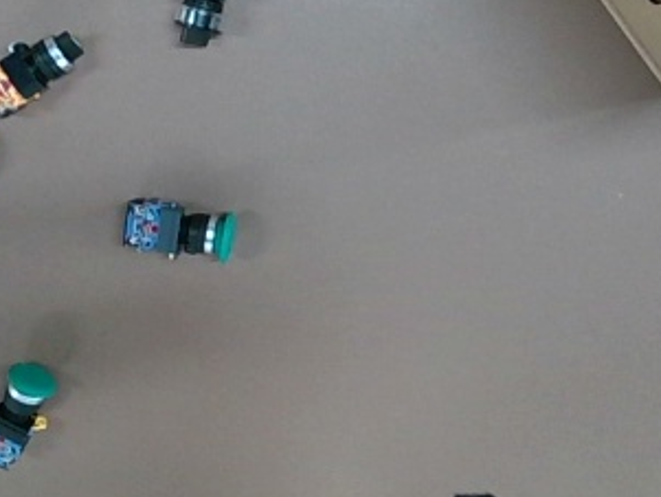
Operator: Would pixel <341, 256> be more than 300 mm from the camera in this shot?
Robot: yes
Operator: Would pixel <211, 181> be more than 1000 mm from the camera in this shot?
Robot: no
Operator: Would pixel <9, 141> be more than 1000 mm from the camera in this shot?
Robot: no
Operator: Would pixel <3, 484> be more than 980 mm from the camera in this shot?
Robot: no
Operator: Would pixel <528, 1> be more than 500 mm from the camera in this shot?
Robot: yes
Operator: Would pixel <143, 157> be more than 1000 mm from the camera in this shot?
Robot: no
